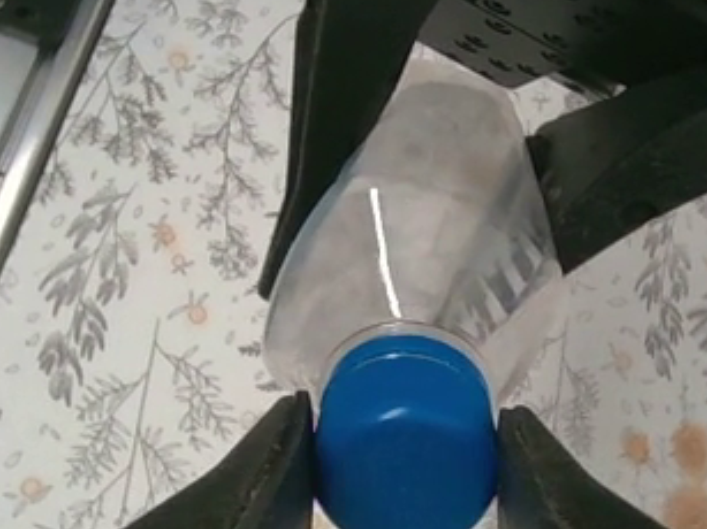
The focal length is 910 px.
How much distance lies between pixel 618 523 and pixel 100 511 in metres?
0.35

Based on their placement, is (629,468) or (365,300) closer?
(365,300)

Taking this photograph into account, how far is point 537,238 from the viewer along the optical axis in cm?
18.8

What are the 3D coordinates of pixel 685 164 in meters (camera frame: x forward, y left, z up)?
(0.175, -0.065, 0.020)

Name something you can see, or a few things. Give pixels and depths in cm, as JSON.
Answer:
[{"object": "blue bottle cap", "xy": [406, 442], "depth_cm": 13.6}]

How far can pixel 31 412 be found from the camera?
1.337 ft

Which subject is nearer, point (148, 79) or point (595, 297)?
point (148, 79)

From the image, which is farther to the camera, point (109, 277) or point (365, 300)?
point (109, 277)

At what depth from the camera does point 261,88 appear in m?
0.49

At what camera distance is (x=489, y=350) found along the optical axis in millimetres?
169

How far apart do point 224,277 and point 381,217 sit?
28.8 centimetres

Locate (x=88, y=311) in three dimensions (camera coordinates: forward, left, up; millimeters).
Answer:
(429, 122, -22)

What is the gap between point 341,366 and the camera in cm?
15.1

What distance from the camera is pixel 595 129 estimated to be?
20.6 cm

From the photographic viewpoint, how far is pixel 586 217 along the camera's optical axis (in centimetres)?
19.7

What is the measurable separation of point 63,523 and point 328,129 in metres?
0.27

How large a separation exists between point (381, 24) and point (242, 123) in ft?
1.04

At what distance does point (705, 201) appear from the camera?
55.6 centimetres
